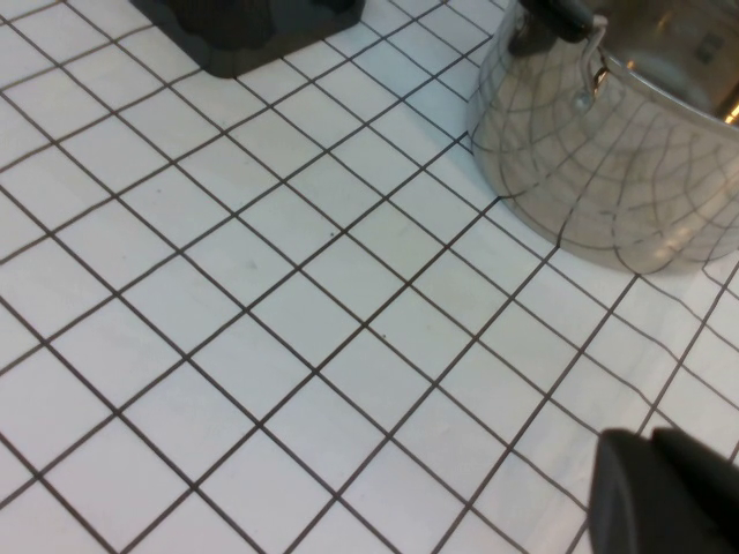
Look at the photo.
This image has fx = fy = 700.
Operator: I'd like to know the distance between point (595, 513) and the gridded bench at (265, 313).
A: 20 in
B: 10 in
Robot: B
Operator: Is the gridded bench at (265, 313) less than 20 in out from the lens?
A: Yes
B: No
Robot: A
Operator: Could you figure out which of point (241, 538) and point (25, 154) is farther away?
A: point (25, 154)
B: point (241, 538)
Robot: A
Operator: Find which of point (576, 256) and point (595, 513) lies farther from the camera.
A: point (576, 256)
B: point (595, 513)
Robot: A
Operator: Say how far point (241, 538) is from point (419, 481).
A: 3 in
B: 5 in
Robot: A
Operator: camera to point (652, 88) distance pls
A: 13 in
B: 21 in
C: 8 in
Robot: A
